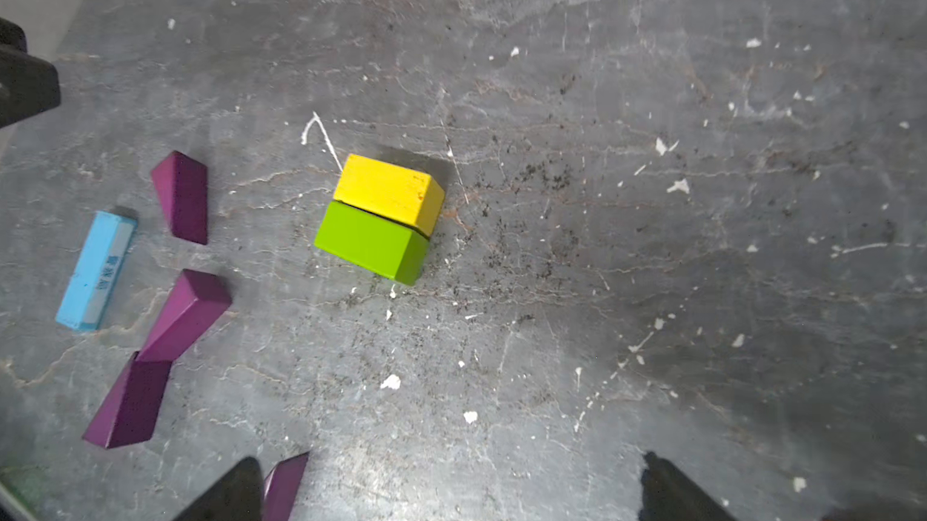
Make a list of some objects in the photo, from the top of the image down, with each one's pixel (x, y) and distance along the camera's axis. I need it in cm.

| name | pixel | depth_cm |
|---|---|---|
| purple triangular block | [180, 182] | 30.1 |
| yellow block | [405, 196] | 23.9 |
| green block | [395, 251] | 23.3 |
| light blue block | [86, 297] | 31.1 |
| purple triangular block | [196, 300] | 26.6 |
| purple triangular block | [128, 414] | 26.8 |

